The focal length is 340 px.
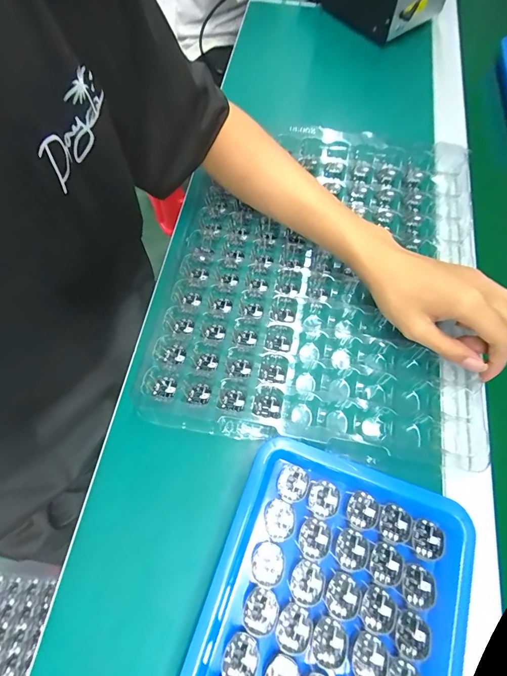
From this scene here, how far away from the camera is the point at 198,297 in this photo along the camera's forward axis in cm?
34.9

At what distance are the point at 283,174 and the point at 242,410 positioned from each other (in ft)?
0.73

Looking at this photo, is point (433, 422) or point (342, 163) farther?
point (342, 163)

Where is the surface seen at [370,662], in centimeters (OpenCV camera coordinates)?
(8.2, 22.8, 23.7)

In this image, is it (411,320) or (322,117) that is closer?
(411,320)

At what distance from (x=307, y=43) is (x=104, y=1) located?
0.45m

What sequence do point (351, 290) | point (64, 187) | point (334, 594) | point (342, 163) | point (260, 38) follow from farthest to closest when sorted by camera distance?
point (260, 38), point (342, 163), point (351, 290), point (334, 594), point (64, 187)

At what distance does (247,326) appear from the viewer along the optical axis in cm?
33.9

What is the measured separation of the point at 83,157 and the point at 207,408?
0.697 feet

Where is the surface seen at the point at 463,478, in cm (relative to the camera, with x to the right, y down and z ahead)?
(17.7, 11.8, 28.4)

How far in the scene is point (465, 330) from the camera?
31.4 cm

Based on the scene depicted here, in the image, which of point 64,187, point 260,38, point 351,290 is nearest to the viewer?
point 64,187

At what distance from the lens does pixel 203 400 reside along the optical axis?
0.31 metres

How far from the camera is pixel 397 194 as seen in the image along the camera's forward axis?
386mm

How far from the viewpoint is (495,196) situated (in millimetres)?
547

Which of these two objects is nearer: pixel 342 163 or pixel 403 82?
pixel 342 163

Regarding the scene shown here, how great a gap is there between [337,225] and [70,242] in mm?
223

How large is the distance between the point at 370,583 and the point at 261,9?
781mm

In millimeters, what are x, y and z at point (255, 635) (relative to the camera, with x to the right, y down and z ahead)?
(1, 215, 244)

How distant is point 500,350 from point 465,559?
16.3 centimetres

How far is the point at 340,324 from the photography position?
35.5 centimetres

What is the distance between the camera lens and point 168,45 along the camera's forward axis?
24.6 cm

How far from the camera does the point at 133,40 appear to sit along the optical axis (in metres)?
0.22
